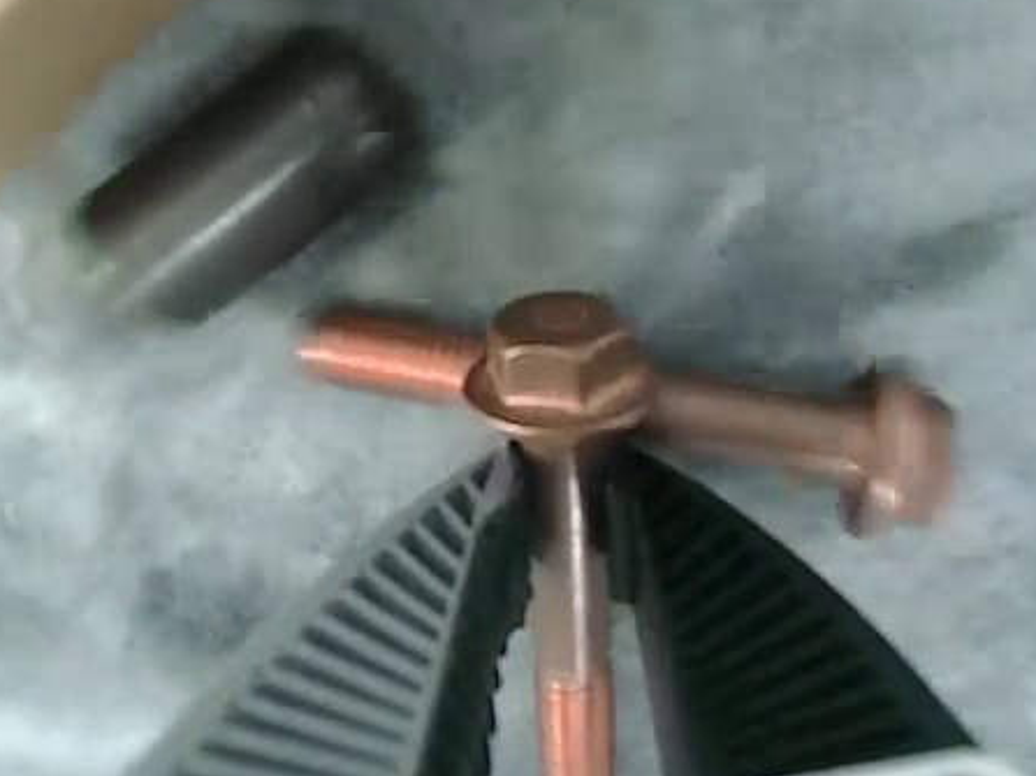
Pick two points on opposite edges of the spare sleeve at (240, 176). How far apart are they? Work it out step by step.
True size ≈ 1.7 cm
Opposite edges: (191, 112), (298, 251)
Apparent size = √((298 - 191)² + (251 - 112)²) = 175 px
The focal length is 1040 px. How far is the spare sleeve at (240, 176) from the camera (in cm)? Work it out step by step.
Distance from the camera = focal length × true size / apparent size = 1040 × 1.7 / 175 = 10.1 cm
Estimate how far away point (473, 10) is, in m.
0.114
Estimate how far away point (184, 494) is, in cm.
13.0
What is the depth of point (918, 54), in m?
0.116
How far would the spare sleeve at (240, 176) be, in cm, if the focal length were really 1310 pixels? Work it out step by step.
Distance from the camera = focal length × true size / apparent size = 1310 × 1.7 / 175 = 12.7 cm
